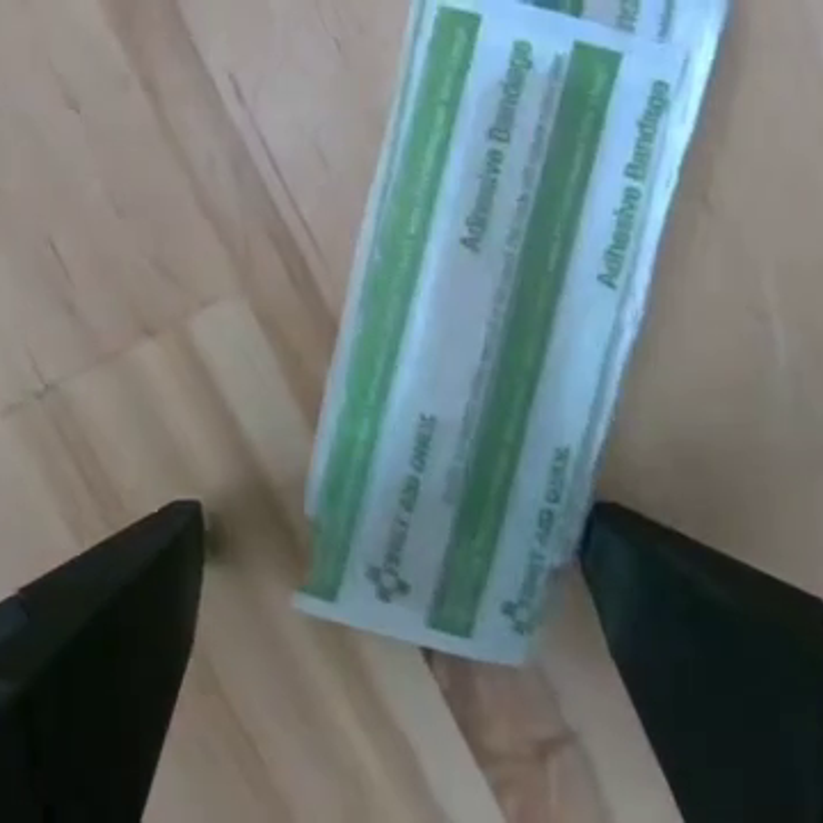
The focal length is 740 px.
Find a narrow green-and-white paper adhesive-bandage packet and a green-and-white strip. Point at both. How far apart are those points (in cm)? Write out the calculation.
Narrow green-and-white paper adhesive-bandage packet: pixel (547, 110), depth ≈ 10.0 cm
Green-and-white strip: pixel (394, 270), depth ≈ 10.4 cm
Offset in the image plane ≈ 3.0 cm
Depth offset = 10.4 − 10.0 = 0.4 cm
Distance = √(offset in the image plane² + depth offset²) = √(3.0² + 0.4²) = 3.0 cm
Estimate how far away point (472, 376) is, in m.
0.104
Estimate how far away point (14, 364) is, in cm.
10.7
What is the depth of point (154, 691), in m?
0.084
